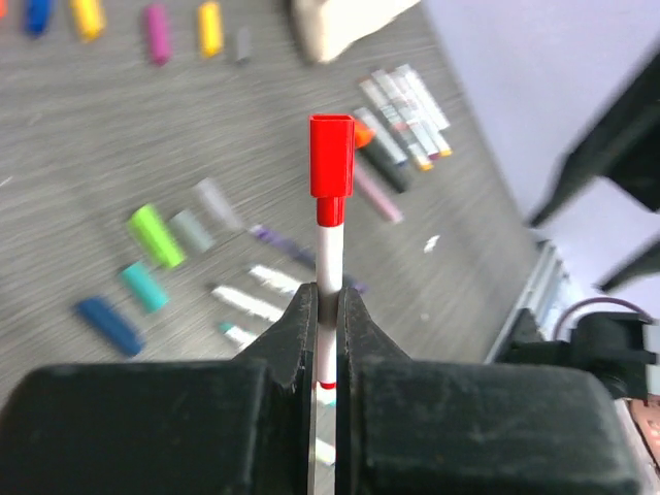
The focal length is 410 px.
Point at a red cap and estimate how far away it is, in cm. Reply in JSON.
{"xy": [331, 131], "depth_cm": 11.6}
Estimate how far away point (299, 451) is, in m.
0.064
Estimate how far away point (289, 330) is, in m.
0.099
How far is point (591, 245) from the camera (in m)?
0.695
